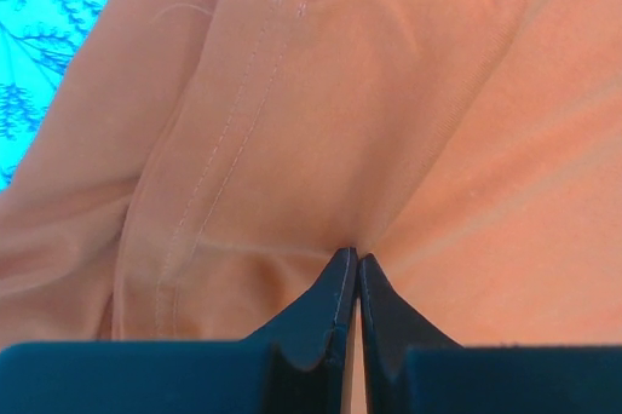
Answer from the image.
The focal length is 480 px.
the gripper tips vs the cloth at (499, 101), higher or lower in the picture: Lower.
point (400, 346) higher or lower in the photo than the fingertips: Lower.
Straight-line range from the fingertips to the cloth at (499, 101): 75mm.
